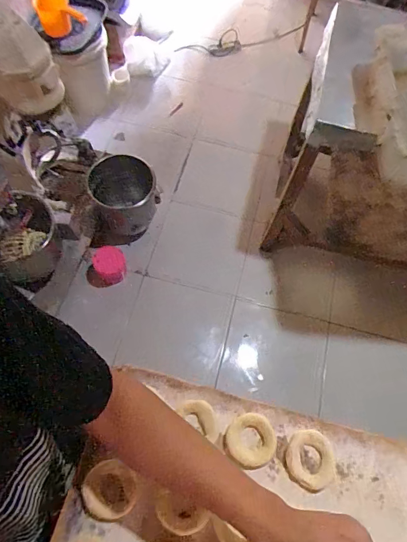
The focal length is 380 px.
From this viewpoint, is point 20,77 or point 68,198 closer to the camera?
point 20,77

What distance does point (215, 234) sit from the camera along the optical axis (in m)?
1.779

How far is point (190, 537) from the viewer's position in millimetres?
451

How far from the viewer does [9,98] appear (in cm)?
116.1

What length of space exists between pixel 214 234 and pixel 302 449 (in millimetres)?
1343

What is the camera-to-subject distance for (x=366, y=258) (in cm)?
159.3

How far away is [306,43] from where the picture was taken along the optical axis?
2.386 meters

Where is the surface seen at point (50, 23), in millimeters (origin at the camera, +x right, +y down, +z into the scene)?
(-649, -1050, 1611)

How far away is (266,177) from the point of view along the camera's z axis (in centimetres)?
181.5

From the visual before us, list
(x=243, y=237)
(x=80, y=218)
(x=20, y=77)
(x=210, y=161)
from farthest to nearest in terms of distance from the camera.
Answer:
(x=210, y=161), (x=243, y=237), (x=80, y=218), (x=20, y=77)

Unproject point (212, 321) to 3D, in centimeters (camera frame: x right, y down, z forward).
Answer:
(3.9, 22.4, 168.3)

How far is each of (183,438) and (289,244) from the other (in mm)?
1320

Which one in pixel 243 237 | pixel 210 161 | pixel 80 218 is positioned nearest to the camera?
pixel 80 218

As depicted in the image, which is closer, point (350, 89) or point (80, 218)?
point (350, 89)

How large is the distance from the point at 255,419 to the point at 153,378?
0.150m

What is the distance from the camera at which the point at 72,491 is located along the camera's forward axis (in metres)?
0.471

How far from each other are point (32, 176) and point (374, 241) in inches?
56.16

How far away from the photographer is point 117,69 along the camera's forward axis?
1.963m

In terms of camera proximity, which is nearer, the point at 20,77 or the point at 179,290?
the point at 20,77

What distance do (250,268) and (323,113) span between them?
732 millimetres

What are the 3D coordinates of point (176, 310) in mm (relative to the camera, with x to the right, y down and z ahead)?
(-119, 178, 1704)

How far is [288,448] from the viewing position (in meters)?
0.497

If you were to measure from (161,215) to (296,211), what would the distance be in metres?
0.618
